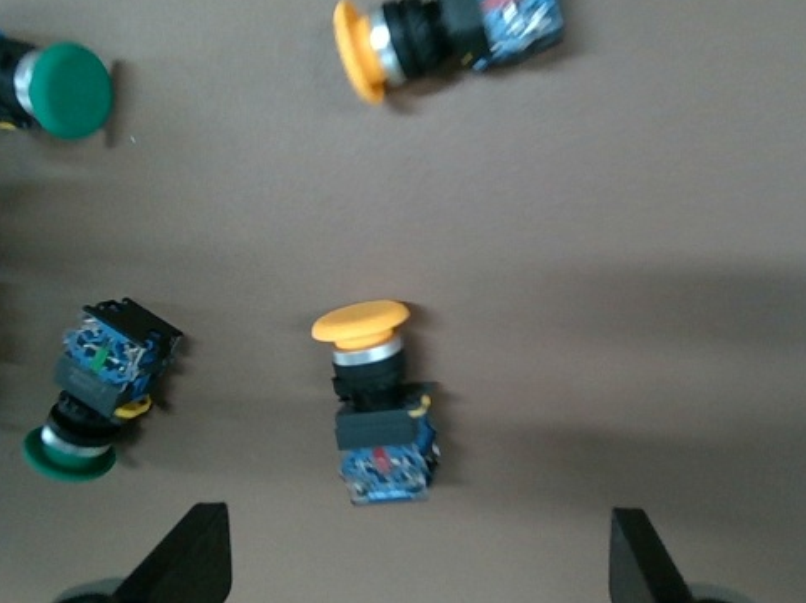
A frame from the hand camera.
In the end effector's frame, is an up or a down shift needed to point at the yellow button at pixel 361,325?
up
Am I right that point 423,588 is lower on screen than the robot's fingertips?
yes
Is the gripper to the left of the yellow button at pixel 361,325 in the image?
no
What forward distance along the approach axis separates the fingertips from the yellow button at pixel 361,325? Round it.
0.09 metres
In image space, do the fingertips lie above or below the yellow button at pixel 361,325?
below
